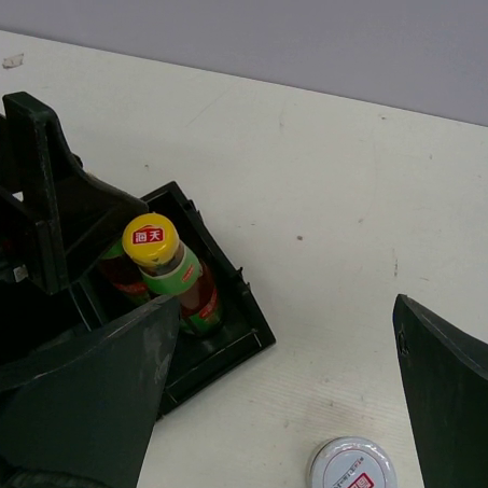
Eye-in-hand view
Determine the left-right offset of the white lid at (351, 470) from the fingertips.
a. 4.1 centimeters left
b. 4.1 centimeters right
b.

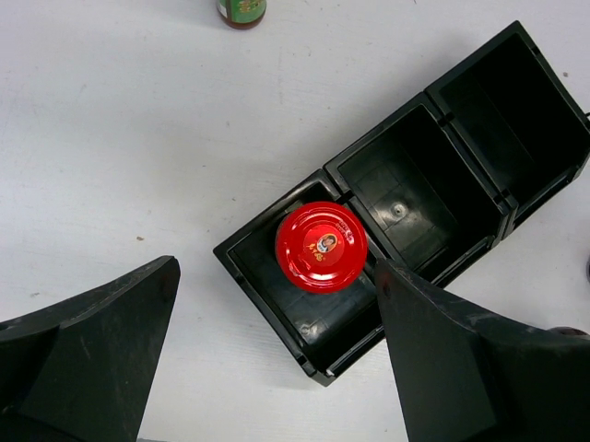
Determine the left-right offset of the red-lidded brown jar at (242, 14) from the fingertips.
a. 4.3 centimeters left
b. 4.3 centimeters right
a.

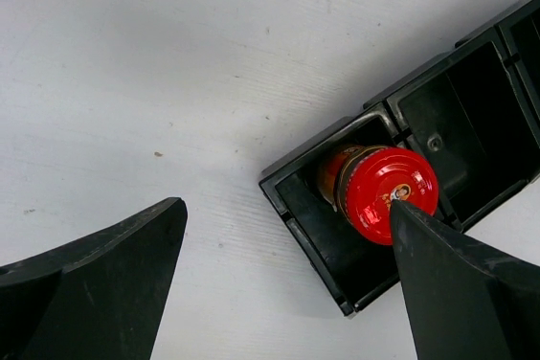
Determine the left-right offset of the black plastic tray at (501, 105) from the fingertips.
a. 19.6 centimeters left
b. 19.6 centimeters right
b.

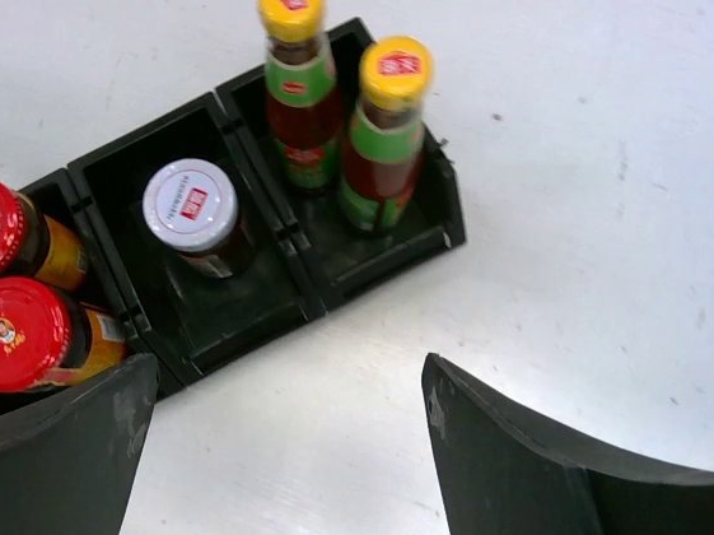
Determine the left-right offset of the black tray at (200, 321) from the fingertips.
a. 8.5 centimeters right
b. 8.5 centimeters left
b.

